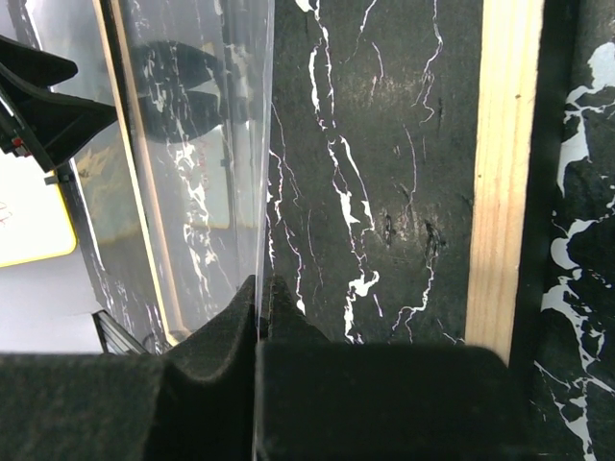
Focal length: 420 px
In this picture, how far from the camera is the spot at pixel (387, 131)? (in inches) 6.6 in
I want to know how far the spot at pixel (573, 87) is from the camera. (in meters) 0.117 m
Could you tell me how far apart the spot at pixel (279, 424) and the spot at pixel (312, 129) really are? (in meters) 0.182 m
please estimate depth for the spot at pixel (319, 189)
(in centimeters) 20.9 cm
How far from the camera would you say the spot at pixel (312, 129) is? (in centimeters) 20.1 cm
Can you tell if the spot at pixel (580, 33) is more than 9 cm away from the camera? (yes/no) yes
